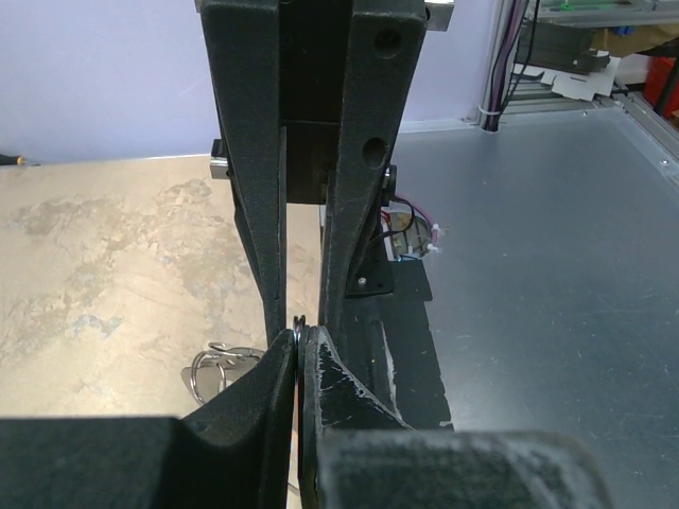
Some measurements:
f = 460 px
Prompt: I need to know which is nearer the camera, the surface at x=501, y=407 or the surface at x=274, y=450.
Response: surface at x=274, y=450

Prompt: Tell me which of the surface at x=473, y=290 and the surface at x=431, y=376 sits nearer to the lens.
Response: surface at x=431, y=376

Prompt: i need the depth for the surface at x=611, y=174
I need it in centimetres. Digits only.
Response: 68.4

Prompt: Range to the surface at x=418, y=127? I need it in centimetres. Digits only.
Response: 79.1

